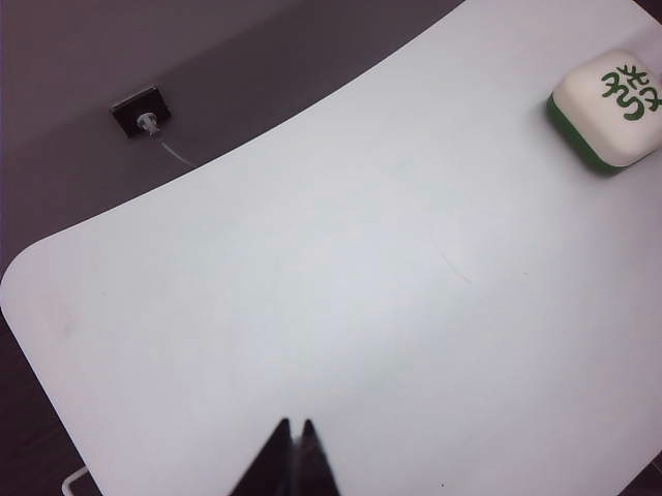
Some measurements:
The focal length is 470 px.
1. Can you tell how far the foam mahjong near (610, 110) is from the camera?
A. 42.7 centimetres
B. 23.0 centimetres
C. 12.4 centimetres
A. 42.7 centimetres
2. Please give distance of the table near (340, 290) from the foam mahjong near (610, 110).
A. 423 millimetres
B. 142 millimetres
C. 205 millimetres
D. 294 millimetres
D. 294 millimetres
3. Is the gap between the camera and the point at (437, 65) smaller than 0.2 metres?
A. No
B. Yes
A. No
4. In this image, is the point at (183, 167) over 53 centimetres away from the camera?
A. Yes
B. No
A. Yes
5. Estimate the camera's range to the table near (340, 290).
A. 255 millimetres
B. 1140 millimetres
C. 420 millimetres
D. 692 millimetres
C. 420 millimetres
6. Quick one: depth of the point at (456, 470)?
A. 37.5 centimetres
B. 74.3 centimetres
A. 37.5 centimetres
